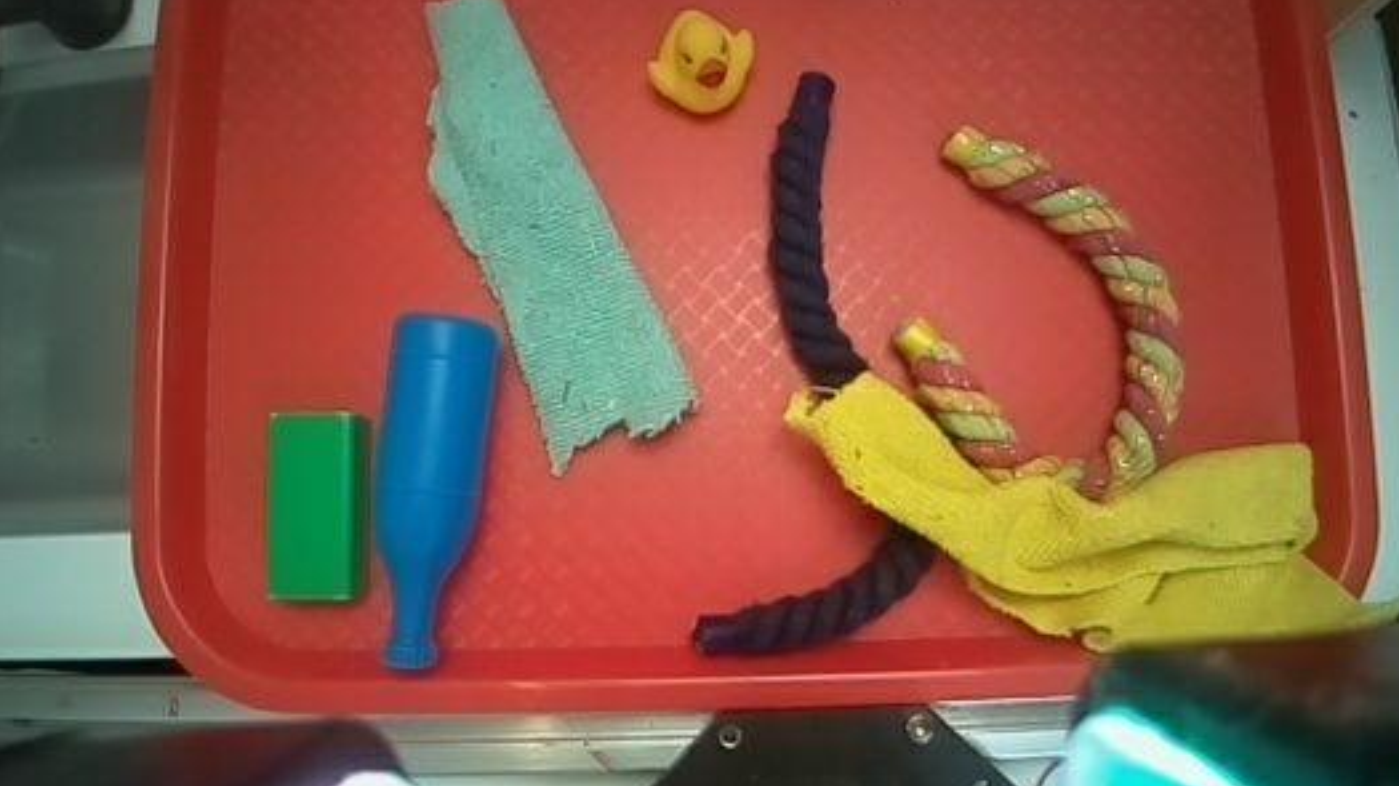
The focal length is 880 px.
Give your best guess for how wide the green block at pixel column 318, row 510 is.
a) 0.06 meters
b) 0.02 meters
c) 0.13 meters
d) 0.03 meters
d) 0.03 meters
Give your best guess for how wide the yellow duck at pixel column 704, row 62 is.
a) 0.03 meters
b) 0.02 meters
a) 0.03 meters
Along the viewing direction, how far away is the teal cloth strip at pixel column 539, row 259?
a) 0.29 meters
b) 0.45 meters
a) 0.29 meters
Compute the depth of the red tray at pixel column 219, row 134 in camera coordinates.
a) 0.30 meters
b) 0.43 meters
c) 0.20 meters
a) 0.30 meters
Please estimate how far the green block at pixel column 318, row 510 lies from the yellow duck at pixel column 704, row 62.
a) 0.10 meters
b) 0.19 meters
b) 0.19 meters
